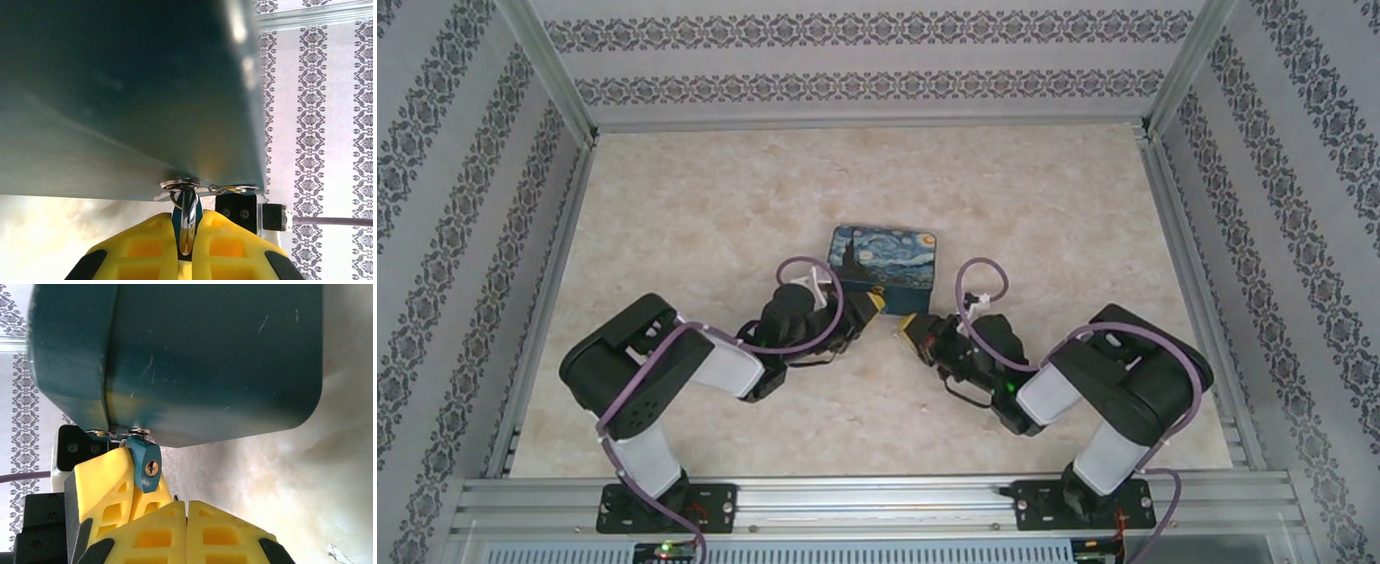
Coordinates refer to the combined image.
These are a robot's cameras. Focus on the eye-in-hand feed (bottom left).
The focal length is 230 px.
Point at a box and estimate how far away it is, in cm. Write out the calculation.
Position in the image: (210, 354)
Edge pixels: (31, 365), (322, 365)
Span in pixels = 322 - 31 = 291 px
True span ≈ 7.6 cm
Distance from the camera = focal length · true span / span in pixels = 230 · 7.6 / 291 = 6.0 cm
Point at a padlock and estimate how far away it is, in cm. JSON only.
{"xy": [146, 466], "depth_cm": 11.5}
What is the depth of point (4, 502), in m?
0.616
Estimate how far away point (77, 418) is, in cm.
8.8
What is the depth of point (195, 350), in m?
0.056
